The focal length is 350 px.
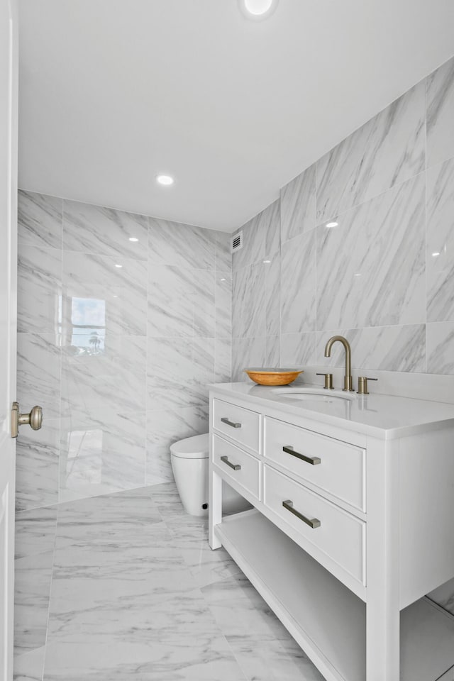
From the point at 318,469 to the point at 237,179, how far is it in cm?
187

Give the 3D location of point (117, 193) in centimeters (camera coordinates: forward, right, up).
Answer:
(242, -77, 103)

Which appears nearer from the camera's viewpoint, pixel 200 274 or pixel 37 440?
pixel 37 440

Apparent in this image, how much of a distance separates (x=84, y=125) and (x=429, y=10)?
1.48m

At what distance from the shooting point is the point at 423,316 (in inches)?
55.4

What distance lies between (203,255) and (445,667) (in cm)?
276

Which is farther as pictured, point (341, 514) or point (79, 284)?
point (79, 284)

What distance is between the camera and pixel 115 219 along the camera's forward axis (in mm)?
2674

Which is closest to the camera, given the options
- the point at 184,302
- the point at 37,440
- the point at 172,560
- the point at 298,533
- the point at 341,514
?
the point at 341,514

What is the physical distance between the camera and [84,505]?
7.94ft

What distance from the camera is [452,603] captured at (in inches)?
50.9

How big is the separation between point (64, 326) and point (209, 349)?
1.16 metres

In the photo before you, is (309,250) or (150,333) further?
(150,333)

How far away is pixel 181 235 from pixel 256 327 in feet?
3.37

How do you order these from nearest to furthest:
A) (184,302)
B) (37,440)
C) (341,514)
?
(341,514) → (37,440) → (184,302)

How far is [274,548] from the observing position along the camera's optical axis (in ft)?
5.58

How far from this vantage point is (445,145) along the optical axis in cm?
132

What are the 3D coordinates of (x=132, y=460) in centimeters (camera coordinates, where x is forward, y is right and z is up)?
(269, -74, -94)

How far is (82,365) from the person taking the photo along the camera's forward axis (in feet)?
8.30

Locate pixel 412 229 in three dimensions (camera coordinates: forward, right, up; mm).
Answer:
(1445, 776, 464)

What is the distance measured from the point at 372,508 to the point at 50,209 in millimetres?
2643

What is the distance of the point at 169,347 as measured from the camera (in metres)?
2.85

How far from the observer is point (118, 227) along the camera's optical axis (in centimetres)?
268
